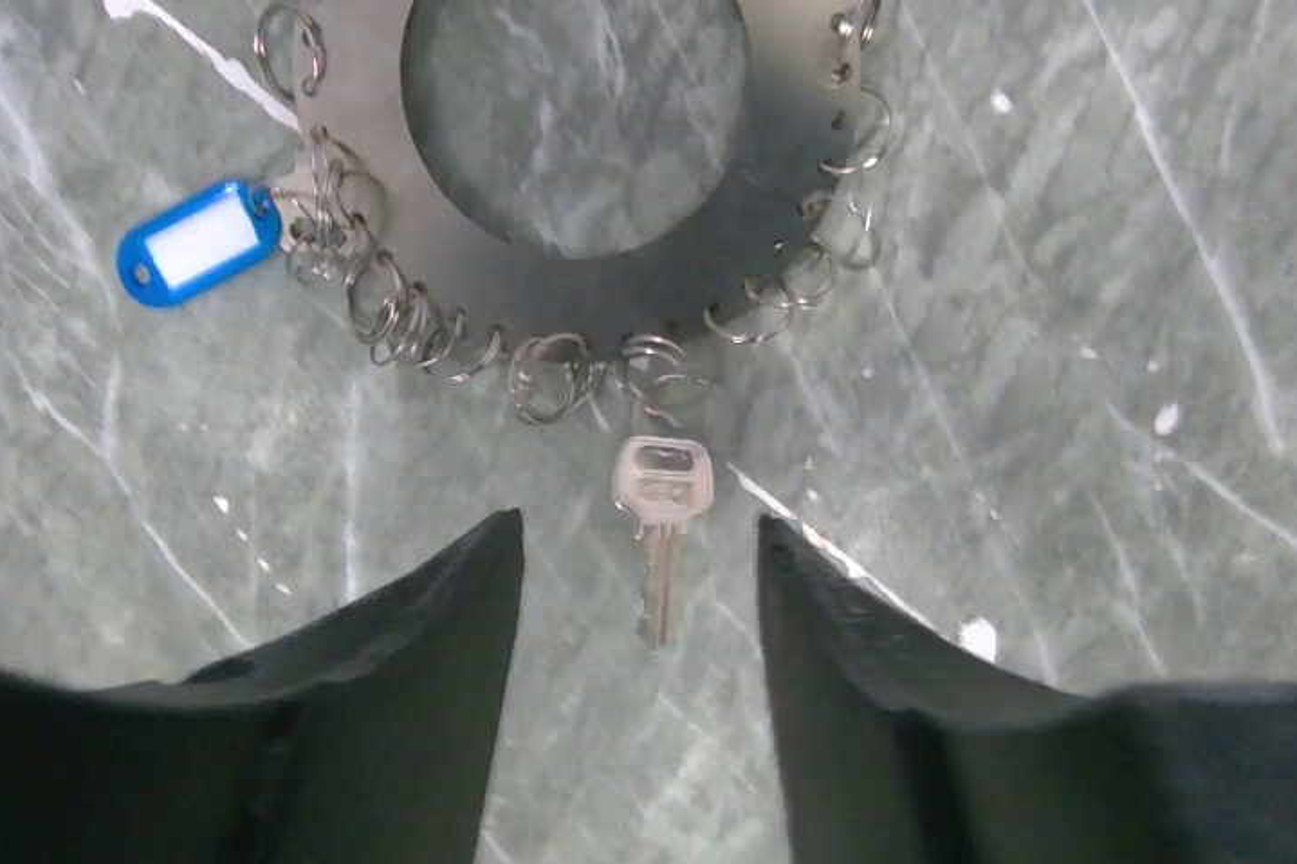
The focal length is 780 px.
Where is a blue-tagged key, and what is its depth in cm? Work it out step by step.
Pixel: (213, 235)
Edges: (124, 284), (272, 204)
Span in pixels = √((272 - 124)² + (284 - 204)²) = 168 px
Actual span ≈ 4.7 cm
Distance from the camera = focal length · actual span / span in pixels = 780 · 4.7 / 168 = 21.8 cm
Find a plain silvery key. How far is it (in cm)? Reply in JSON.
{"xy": [664, 477], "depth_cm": 20.6}
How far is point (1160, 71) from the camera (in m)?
0.192
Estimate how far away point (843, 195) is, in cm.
20.0
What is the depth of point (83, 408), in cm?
21.8
